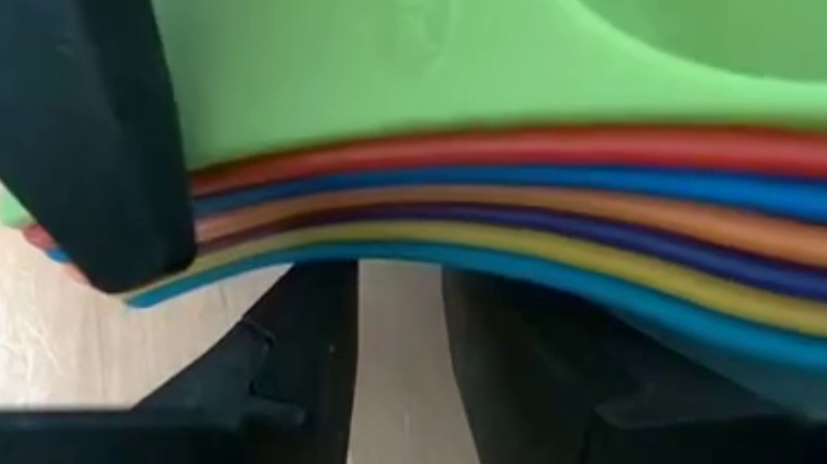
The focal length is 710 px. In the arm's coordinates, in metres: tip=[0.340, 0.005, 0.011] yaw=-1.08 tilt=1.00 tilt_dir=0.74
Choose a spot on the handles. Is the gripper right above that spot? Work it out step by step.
Handles: pixel (302, 168)
Going straight down, the gripper lands at: (411, 266)
Error right in the picture ≈ 0.002 m
Error up in the picture ≈ -0.009 m, ignoring height (the point only appears above the landing spot because of the viewpoint)
Picture right, in the arm's axes = (cos(yaw), sin(yaw)) = (cos(-1.08), sin(-1.08)) = (0.471, -0.882)
Picture up, in the arm's axes = (-sin(yaw), cos(yaw)) = (0.882, 0.471)
Move = error right · picture right + error up · picture up = 0.002 · (0.471, -0.882) + (-0.009) · (0.882, 0.471) = (-0.007, -0.006) m
Goal = tip + move = (0.340, 0.005) + (-0.007, -0.006) = (0.333, -0.001) m
Distance to move = √((-0.007)² + (-0.006)²) = 0.009 m
Lined up (within 0.02 m)? 0.009 < 0.02, so yes
